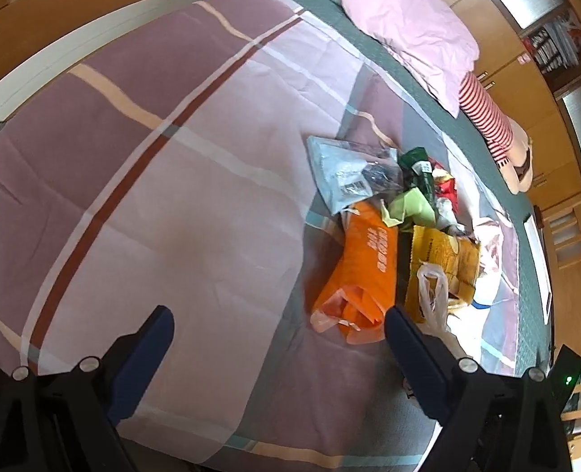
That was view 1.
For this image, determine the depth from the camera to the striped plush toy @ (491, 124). 83.3 cm
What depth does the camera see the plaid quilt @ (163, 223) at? 18.5 cm
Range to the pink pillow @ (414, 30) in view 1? 56.1 cm
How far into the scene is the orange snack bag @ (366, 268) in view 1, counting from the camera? 21.8 cm
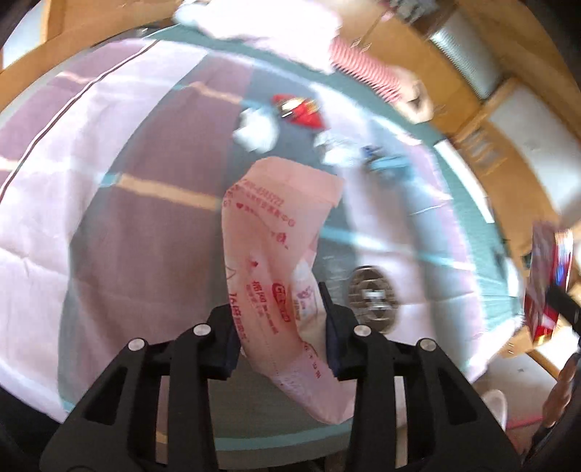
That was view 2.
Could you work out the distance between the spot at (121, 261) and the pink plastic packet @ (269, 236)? 12.8 cm
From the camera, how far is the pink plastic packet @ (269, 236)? 9.3 cm
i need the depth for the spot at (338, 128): 38.5 cm
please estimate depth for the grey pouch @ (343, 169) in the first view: 28.0 cm
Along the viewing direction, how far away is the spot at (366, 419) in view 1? 22.2 cm
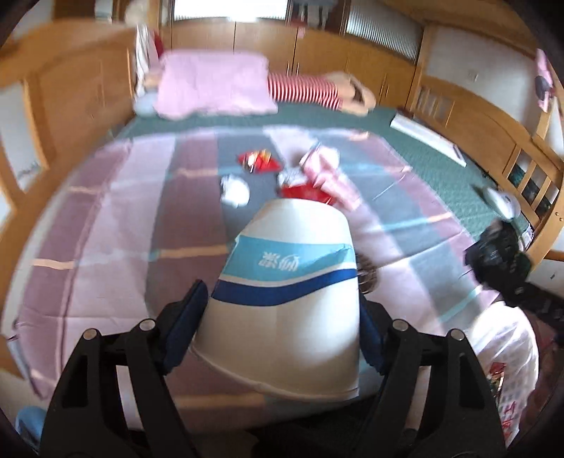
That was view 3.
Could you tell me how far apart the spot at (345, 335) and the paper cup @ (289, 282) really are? 3.3 cm
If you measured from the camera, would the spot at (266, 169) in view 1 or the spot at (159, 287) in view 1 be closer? The spot at (159, 287) in view 1
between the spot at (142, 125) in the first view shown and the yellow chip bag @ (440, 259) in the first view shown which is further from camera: The yellow chip bag @ (440, 259) in the first view shown
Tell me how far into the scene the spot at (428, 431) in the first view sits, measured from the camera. 26.1 cm
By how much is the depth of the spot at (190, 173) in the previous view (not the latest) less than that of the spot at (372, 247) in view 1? 3.1 cm
